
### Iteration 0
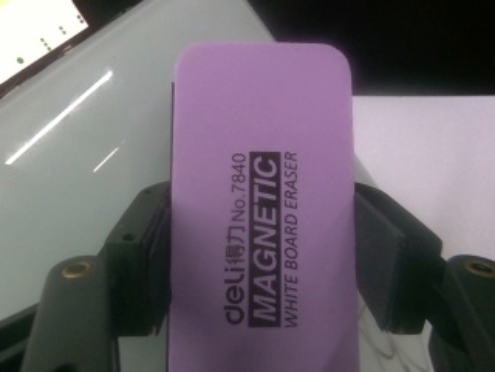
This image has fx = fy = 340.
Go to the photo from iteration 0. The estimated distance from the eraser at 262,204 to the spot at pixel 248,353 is 3.5 cm.

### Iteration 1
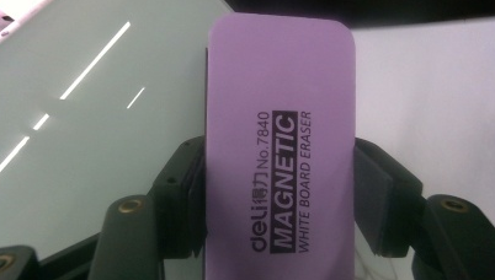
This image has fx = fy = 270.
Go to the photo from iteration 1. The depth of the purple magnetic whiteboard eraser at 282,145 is 8.0 cm.
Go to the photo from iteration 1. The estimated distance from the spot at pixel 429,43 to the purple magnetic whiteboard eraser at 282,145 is 38.4 cm.
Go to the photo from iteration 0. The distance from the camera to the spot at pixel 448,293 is 6.5 cm.
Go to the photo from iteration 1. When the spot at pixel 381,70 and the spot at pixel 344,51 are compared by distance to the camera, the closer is the spot at pixel 344,51.
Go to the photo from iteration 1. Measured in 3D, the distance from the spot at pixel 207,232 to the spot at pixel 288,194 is 2.6 cm.
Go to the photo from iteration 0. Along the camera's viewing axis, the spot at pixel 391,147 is 41.3 cm out.
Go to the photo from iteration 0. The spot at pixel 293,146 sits 8.4 cm from the camera.
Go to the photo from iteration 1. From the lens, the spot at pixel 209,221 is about 7.8 cm away.
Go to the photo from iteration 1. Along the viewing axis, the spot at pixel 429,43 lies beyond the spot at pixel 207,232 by 27.6 cm.
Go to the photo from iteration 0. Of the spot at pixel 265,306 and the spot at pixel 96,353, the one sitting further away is the spot at pixel 265,306.
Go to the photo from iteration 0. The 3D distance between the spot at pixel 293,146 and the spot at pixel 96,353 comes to 6.0 cm.
